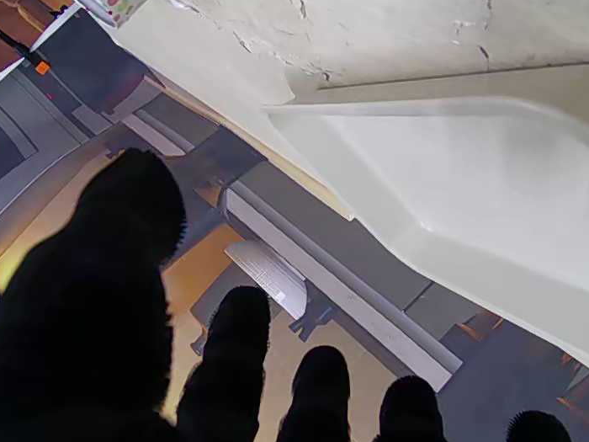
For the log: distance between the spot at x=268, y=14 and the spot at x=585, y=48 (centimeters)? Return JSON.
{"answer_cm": 23.4}
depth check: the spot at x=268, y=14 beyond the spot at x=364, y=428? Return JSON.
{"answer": false}
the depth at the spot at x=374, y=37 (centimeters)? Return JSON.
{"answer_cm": 25.6}
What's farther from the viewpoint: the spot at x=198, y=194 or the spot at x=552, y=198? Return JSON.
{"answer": "spot at x=198, y=194"}
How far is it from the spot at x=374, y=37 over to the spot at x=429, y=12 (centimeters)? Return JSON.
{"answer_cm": 5.3}
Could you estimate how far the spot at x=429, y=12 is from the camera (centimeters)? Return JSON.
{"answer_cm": 20.6}
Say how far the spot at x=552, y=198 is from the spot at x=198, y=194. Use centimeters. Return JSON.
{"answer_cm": 53.6}
